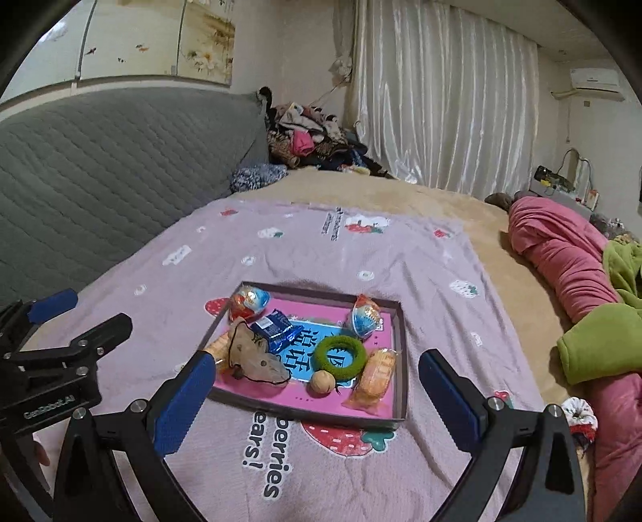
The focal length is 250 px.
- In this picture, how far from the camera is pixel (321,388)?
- 30 cm
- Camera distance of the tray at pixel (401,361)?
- 34 cm
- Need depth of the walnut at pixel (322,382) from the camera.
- 30 cm
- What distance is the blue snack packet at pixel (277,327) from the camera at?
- 38 cm
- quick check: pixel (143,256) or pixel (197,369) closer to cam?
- pixel (197,369)
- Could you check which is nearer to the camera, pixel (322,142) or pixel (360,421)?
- pixel (360,421)
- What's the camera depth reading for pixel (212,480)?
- 19 cm
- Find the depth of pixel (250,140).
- 129 cm
